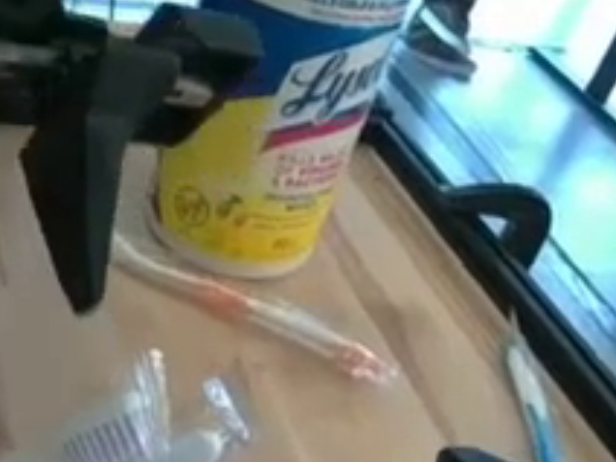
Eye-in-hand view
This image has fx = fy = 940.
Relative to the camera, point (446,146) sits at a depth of 297 cm.
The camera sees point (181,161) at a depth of 53 cm.
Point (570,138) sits 329 cm from the camera.
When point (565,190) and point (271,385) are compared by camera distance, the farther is point (565,190).
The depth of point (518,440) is 52 cm.
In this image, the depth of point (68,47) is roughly 28 cm.
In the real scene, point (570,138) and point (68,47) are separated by 315 cm, point to point.
